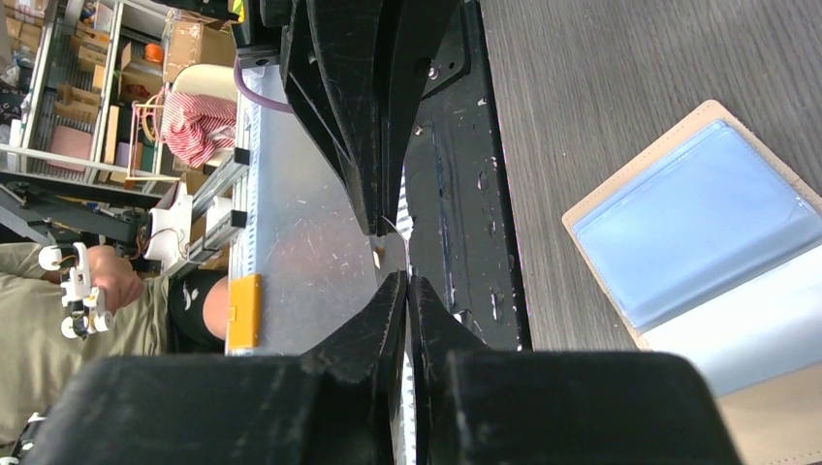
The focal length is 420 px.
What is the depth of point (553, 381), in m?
0.03
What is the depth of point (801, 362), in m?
0.18
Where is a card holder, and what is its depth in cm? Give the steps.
Position in the image: (700, 217)
Edges: (646, 150), (739, 284)
Size in the image = sqrt((739 - 646)**2 + (284 - 150)**2) = 163 px
True size ~ 8.5 cm
Depth = focal length * true size / size in the image = 420 * 8.5 / 163 = 21.9 cm
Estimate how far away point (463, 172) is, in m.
0.35
